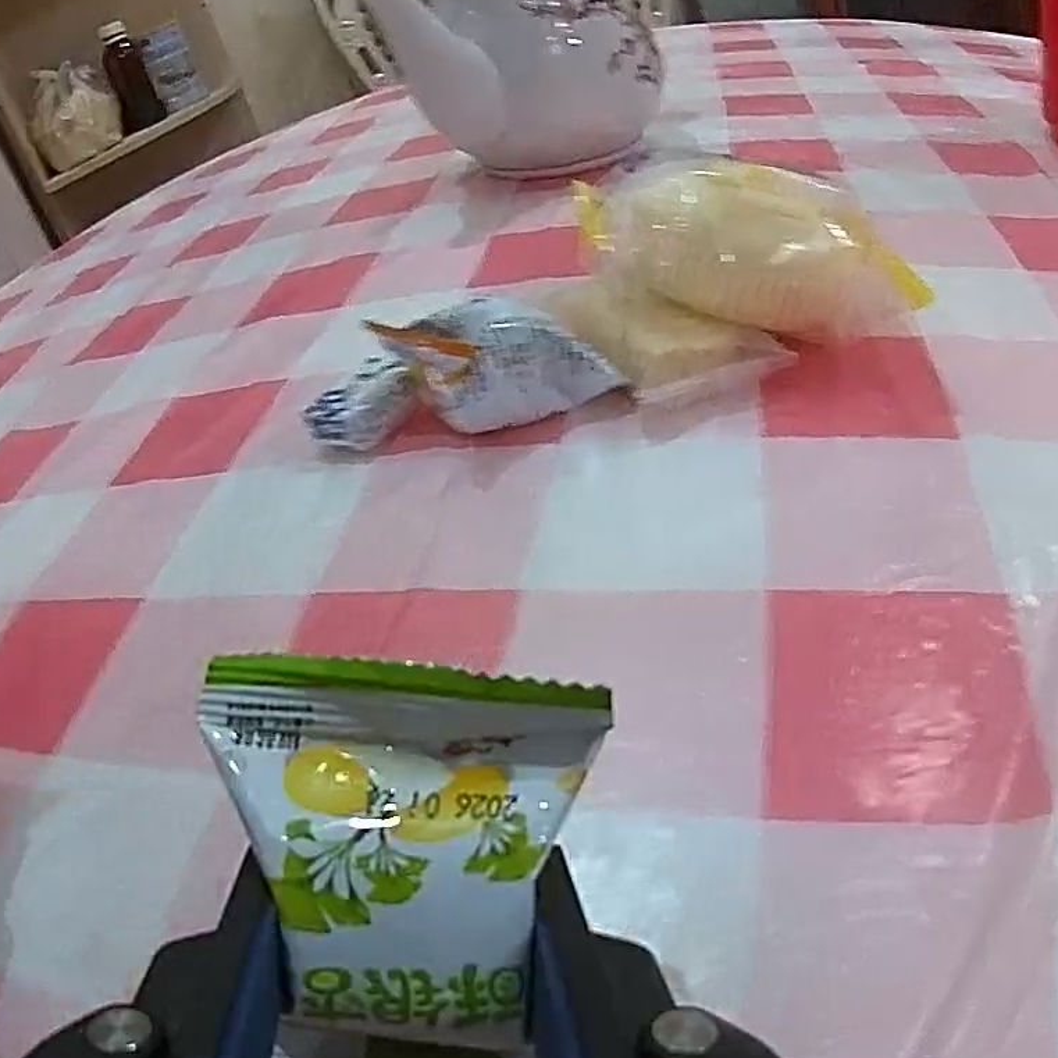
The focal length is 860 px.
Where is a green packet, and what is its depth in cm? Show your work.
Location: (405, 800)
Endpoints: (363, 1033), (410, 665)
Apparent size = √((410 - 363)² + (1033 - 665)²) = 371 px
Actual size ≈ 4.8 cm
Depth = focal length · actual size / apparent size = 860 · 4.8 / 371 = 11.1 cm
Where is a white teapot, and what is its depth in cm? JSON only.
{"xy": [529, 60], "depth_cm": 32.7}
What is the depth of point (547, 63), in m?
0.33
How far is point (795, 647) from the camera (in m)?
0.16
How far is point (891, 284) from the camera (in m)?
0.19
